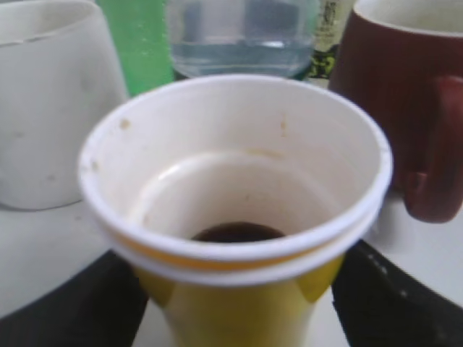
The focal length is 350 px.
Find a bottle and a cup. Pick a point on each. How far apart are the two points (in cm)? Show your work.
Bottle: at (218, 36), depth ≈ 12.1 cm
Cup: at (201, 153), depth ≈ 11.0 cm
Difference in the image plane ≈ 4.0 cm
Depth difference = 12.1 - 11.0 = 1.1 cm
Straight-line distance = √(difference in the image plane² + depth difference²) = √(4.0² + 1.1²) = 4.1 cm
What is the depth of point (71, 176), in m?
0.180
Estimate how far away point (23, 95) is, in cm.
15.5
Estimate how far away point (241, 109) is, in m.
0.105
